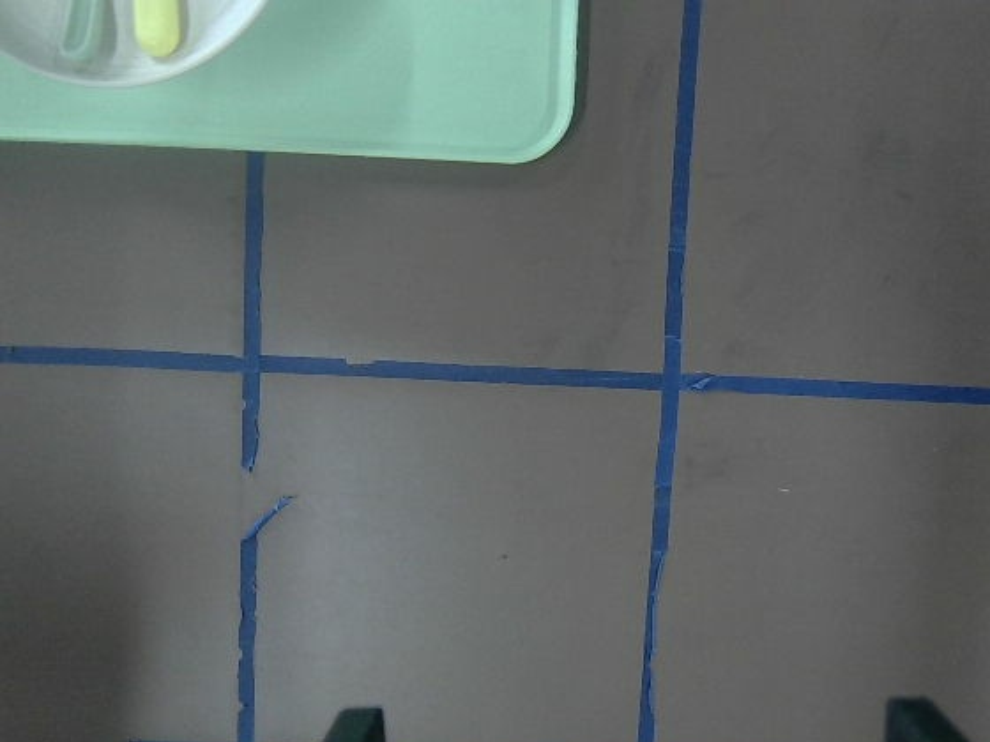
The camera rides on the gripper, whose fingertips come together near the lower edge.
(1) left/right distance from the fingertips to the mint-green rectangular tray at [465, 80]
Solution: 7.3 cm to the left
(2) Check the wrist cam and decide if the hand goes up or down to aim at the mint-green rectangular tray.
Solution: Up
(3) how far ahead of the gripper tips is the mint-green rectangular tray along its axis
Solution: 32.0 cm
